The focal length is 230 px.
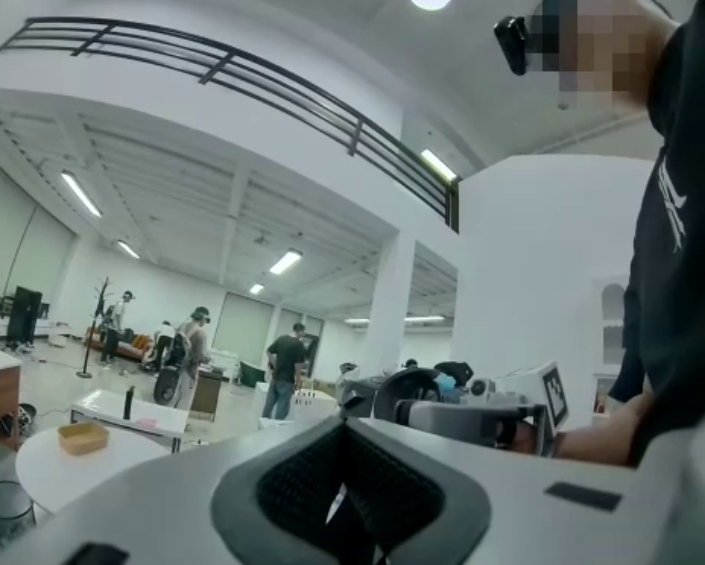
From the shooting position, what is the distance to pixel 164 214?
2935 millimetres

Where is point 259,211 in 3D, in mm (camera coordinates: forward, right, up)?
(2664, -1126, 884)

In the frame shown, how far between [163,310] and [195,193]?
3.811 m

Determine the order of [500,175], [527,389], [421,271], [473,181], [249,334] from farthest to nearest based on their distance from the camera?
1. [249,334]
2. [421,271]
3. [473,181]
4. [500,175]
5. [527,389]

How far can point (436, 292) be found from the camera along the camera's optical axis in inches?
163.47

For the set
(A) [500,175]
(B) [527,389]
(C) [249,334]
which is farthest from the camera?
(C) [249,334]

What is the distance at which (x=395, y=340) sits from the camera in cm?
187.3

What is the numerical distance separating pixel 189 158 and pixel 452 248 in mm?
2931

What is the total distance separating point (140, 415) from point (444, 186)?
3.962 meters

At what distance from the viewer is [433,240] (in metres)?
2.382

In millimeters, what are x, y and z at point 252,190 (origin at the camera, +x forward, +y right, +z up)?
(2280, -1040, 1001)

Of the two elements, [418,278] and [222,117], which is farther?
[418,278]

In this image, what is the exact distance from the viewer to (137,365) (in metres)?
3.813

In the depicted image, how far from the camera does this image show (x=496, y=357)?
1.912 m

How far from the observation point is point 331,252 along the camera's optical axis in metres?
3.471

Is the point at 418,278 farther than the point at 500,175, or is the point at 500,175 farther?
the point at 418,278

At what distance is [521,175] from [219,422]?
524.4 centimetres

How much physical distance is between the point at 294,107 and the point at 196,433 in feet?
12.943

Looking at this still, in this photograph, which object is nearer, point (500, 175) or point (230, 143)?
point (230, 143)

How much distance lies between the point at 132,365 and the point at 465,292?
6512 mm

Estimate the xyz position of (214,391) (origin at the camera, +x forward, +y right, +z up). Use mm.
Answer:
(2832, -2046, -1573)

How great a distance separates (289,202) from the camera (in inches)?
95.82

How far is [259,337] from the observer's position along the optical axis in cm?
542.4
